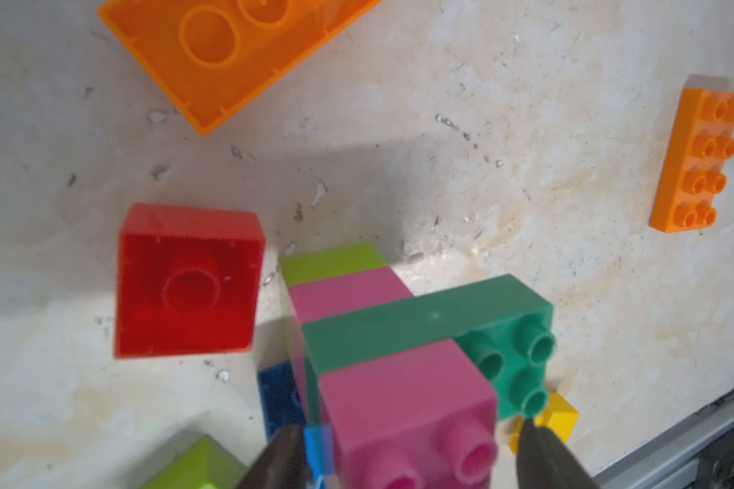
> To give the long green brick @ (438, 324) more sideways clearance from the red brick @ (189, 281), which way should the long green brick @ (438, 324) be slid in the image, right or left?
right
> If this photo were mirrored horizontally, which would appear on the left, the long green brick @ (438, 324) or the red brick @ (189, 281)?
the long green brick
